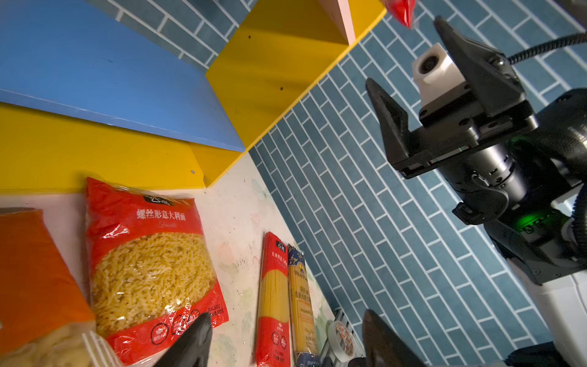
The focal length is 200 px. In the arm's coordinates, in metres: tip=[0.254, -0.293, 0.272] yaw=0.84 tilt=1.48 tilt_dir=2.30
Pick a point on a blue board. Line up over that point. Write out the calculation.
Blue board: pixel (80, 68)
Spot straight below the gripper: below the picture
Error right in the picture ~ -0.200 m
Error up in the picture ~ 0.217 m
Picture right, in the arm's axes = (cos(yaw), sin(yaw)) = (cos(0.84), sin(0.84)) = (0.667, 0.745)
Picture up, in the arm's axes = (-sin(yaw), cos(yaw)) = (-0.745, 0.667)
Move = error right * picture right + error up * picture up = -0.200 * (0.667, 0.745) + 0.217 * (-0.745, 0.667) = (-0.295, -0.004) m
Target = tip + move = (0.254, -0.293) + (-0.295, -0.004) = (-0.041, -0.297) m
Length of the move = sqrt((-0.295)**2 + (-0.004)**2) = 0.295 m
Lined up before the move (within 0.02 m)? 0.295 >= 0.02, so no
